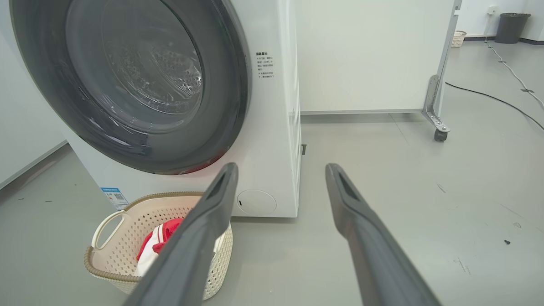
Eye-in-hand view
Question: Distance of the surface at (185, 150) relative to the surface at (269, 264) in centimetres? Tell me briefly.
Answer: Close to 33 cm.

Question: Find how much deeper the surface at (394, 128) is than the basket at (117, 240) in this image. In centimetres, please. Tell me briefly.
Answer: About 51 cm further away.

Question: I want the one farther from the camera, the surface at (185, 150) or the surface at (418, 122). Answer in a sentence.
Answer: I think the surface at (418, 122).

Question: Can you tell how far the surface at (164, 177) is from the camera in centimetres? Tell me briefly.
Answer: Somewhere near 58 cm.

